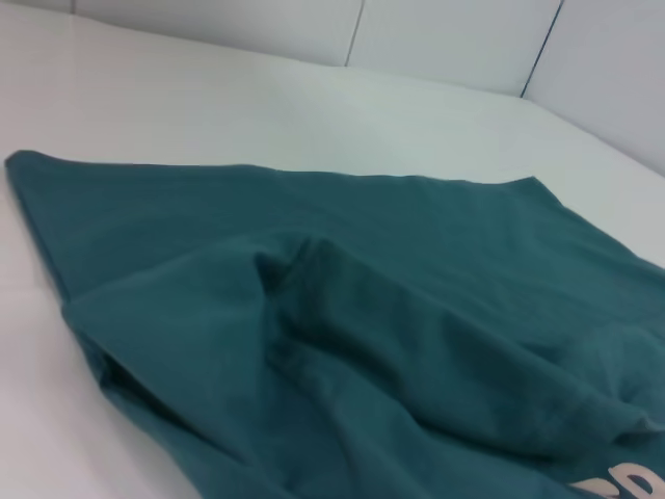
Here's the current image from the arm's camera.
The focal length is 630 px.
[request] What's the distance between point column 118, row 215 and point column 652, row 294 in cm? Answer in a sentence.
[reply] It's about 44.1cm.
[request] Point column 74, row 276 and point column 494, row 207: distance in cm? Tell me briefly.
[reply] Just about 42.0cm.
[request] What's the spatial distance between point column 587, row 33 and point column 618, row 246 in cm? Answer in a sentence.
[reply] It comes to 60.5cm.
[request] Can you tell how far point column 118, row 215 is from the camera in cm? Tell me briefly.
[reply] Around 41.1cm.
[request] What's the front-to-back distance from point column 247, row 169 to point column 494, row 207, relative to the camera in cm? Answer in a sentence.
[reply] Point column 494, row 207 sits 9.3cm further back.
[request] Depth order question: does point column 74, row 276 come after point column 587, row 33 going away from the camera?
[reply] No
